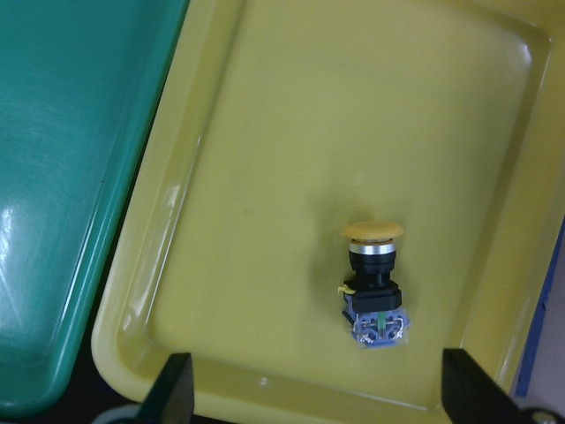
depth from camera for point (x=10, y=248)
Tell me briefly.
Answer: I'd estimate 24.9 cm.
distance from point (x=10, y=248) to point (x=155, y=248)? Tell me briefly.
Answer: It's about 9.0 cm.
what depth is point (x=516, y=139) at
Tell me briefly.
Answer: Roughly 28.9 cm from the viewpoint.
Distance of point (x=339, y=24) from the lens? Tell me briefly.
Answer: That's 27.0 cm.
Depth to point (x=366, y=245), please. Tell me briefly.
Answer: It's 25.0 cm away.
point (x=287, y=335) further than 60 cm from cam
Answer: No
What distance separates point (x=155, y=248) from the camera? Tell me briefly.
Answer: The depth is 24.7 cm.
